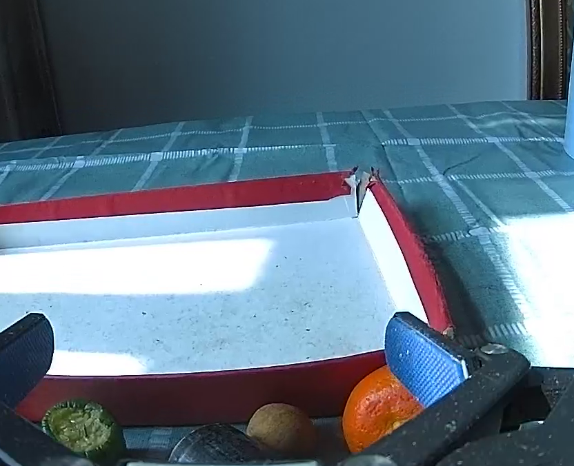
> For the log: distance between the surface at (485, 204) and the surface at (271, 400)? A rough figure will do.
Estimated: 10 inches.
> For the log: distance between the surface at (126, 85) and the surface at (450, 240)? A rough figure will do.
Estimated: 44 inches.
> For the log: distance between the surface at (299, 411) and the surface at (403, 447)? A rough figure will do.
Estimated: 5 inches.
